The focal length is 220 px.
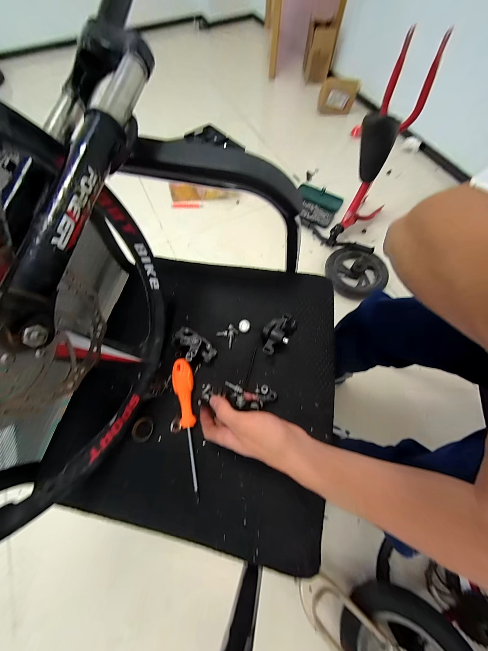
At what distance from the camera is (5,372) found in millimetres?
195

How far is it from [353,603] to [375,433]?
0.468 metres

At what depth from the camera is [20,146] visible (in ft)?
0.708

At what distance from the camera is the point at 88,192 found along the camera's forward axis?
8.07 inches

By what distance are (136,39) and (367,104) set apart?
1855mm

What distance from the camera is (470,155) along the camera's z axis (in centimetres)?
110.9

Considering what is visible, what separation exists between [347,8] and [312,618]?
262.1 centimetres

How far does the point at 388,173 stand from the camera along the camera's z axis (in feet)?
3.968

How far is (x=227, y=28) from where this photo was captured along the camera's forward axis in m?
1.652

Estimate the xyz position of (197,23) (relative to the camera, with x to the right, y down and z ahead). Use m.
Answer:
(-0.347, -2.273, 1.634)

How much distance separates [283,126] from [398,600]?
6.814ft

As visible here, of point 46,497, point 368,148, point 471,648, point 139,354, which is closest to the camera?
point 46,497

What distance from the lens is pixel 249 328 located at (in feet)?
1.325

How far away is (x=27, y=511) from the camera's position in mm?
237

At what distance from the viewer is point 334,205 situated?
1124 mm

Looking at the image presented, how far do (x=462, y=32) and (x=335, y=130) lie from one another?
764 mm

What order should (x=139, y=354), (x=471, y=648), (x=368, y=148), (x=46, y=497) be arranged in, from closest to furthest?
(x=46, y=497) < (x=139, y=354) < (x=471, y=648) < (x=368, y=148)

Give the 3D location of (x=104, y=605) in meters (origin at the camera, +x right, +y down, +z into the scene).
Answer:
(-0.364, 0.731, 0.568)

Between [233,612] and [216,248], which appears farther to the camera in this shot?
[216,248]

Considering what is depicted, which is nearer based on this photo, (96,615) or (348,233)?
(96,615)

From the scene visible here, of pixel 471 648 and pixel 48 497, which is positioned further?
pixel 471 648

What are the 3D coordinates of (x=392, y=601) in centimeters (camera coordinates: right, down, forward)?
(36.3, 67.4, 53.0)

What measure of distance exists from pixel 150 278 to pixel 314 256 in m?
0.867
